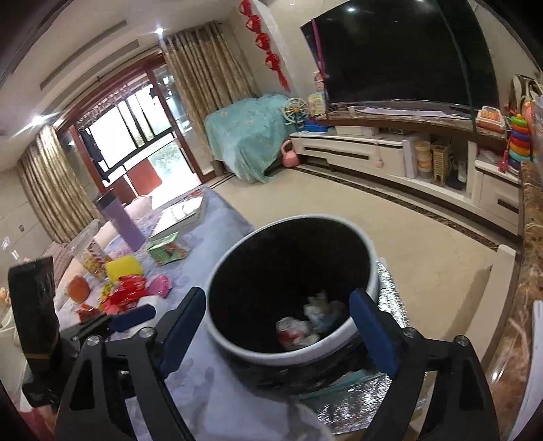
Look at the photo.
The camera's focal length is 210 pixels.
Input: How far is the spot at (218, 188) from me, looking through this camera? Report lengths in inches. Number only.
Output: 82.4
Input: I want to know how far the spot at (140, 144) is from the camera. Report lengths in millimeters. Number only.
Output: 2733
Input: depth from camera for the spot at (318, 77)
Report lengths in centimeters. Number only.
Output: 127.5
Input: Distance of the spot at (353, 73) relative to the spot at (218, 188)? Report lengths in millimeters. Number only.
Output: 1665
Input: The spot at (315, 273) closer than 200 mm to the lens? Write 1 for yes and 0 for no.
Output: 0
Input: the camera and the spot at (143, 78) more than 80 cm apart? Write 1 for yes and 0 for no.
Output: 1
